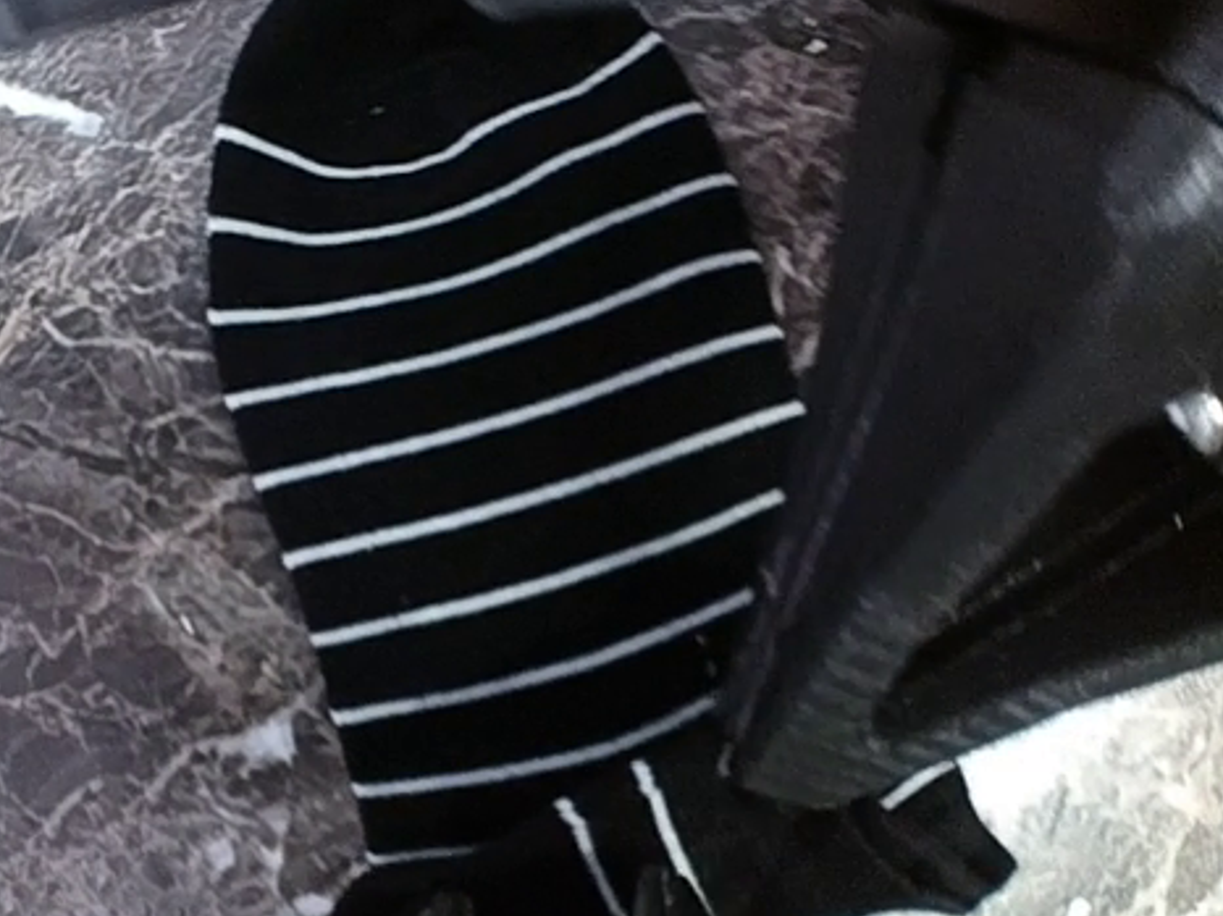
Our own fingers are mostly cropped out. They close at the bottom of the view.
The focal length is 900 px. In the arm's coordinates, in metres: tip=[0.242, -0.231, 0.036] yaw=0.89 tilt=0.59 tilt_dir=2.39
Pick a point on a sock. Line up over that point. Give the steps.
Sock: pixel (505, 410)
Where the gripper would land: (547, 872)
Gap right in the picture ≈ -0.005 m
Gap up in the picture ≈ 0.060 m
Picture right, in the arm's axes = (cos(yaw), sin(yaw)) = (cos(0.89), sin(0.89)) = (0.629, 0.777)
Picture up, in the arm's axes = (-sin(yaw), cos(yaw)) = (-0.777, 0.629)
Move = gap right × picture right + gap up × picture up = -0.005 × (0.629, 0.777) + 0.060 × (-0.777, 0.629) = (-0.050, 0.034) m
Goal = tip + move = (0.242, -0.231) + (-0.050, 0.034) = (0.192, -0.197) m
Distance to move = √((-0.050)² + 0.034²) = 0.060 m
Already lined up (within 0.02 m)? 0.060 ≥ 0.02, so no
